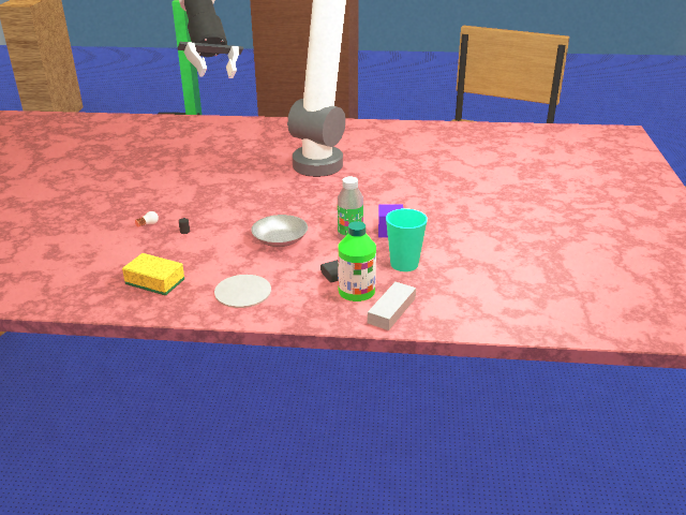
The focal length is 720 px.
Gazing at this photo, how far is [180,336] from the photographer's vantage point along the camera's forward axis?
120.3cm

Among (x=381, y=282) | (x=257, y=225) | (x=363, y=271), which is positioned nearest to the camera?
(x=363, y=271)

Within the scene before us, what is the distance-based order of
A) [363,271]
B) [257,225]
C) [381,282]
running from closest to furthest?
[363,271]
[381,282]
[257,225]

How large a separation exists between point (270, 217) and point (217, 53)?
0.339 metres

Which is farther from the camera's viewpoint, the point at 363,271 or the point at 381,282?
the point at 381,282

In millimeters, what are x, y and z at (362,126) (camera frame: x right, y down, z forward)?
(54, -360, 1964)

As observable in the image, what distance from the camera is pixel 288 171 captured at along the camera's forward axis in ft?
5.639

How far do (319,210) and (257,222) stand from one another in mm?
159

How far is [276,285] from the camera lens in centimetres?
129.9

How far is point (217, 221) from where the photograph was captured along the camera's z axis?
150.7 cm

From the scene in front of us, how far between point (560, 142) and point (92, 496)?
1567mm

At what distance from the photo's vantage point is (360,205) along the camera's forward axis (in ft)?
4.584

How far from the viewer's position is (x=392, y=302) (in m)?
1.212

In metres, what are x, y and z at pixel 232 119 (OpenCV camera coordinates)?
(-0.313, -0.388, 2.013)

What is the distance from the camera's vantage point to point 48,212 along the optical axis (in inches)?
60.78

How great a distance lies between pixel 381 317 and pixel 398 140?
0.812 metres

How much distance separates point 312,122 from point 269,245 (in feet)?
1.234

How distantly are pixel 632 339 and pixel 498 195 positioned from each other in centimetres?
52.8

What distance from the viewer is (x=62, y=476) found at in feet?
6.575

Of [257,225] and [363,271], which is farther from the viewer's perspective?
[257,225]

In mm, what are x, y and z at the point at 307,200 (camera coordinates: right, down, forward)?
(-80, -127, 1589)

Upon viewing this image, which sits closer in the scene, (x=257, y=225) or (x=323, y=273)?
(x=323, y=273)

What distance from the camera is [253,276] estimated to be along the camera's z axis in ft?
4.329
